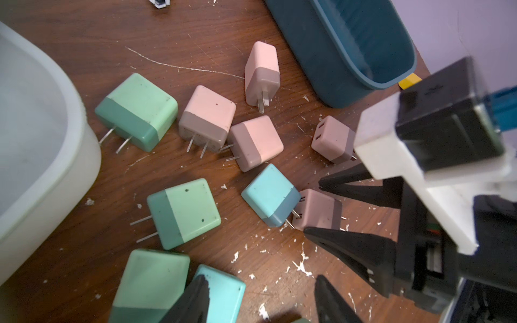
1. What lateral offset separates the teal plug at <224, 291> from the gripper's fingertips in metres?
Left by 0.026m
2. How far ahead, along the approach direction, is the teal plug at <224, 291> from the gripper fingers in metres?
0.024m
